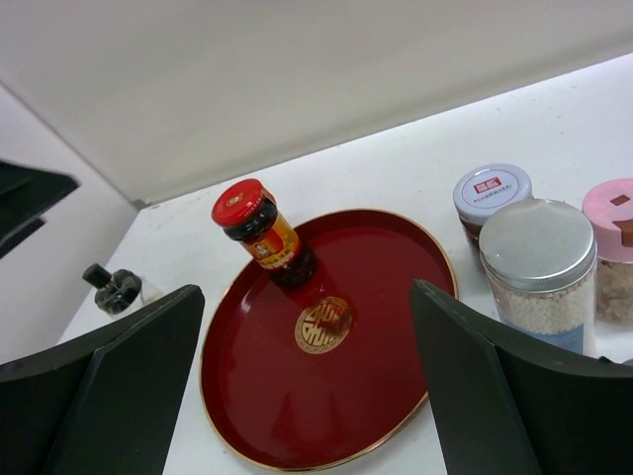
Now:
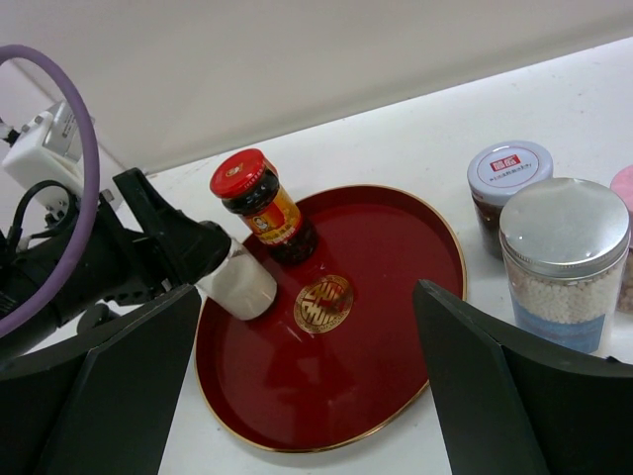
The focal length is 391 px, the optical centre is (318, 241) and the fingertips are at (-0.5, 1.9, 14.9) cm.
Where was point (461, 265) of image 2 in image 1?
[453, 283]
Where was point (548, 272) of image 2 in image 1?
[525, 286]
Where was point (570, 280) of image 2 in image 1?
[545, 293]
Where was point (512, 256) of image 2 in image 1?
[492, 273]
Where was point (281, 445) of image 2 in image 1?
[284, 464]
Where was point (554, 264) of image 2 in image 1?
[529, 279]
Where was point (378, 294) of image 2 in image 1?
[376, 313]
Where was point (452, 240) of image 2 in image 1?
[443, 259]
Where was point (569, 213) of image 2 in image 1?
[540, 231]
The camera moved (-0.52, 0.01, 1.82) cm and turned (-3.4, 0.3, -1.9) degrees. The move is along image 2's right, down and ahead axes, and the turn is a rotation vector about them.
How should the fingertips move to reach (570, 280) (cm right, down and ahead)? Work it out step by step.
Same point in image 1: (545, 293)
Lens distortion: small
Without the rotation = (545, 293) rotated by (3.4, -0.3, 1.9) degrees = (539, 277)
Parallax in x = 539 - 570 = -31 px
Pixels from centre = 539 - 318 = 221 px
Depth = (focal length · move right - pixels from centre · move ahead) / parallax = (391 · (-0.52) - 221 · 1.82) / (-31) = (-203.32 - 402.22) / (-31) = -605.54 / (-31) = 19.5 cm
Right of the camera ≈ 12.8 cm
Down from the camera ≈ 2.0 cm
From the fingertips = (right, down, depth) - fingertips = (12.8, 2.0, 19.5) - (-0.5, 1.9, 14.9) = (13.3, 0.1, 4.6) cm
Between the fingers? no
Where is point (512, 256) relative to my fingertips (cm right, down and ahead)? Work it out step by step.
Same point in image 1: (492, 273)
Lens distortion: small
Without the rotation = (492, 273) rotated by (3.4, -0.3, 1.9) degrees = (488, 255)
Parallax in x = 488 - 512 = -24 px
Pixels from centre = 488 - 318 = 170 px
Depth = (focal length · move right - pixels from centre · move ahead) / parallax = (391 · (-0.52) - 170 · 1.82) / (-24) = (-203.32 - 309.4) / (-24) = -512.72 / (-24) = 21.4 cm
Right of the camera ≈ 10.8 cm
Down from the camera ≈ 0.9 cm
From the fingertips = (right, down, depth) - fingertips = (10.8, 0.9, 21.4) - (-0.5, 1.9, 14.9) = (11.3, -1.0, 6.5) cm
Between the fingers? no
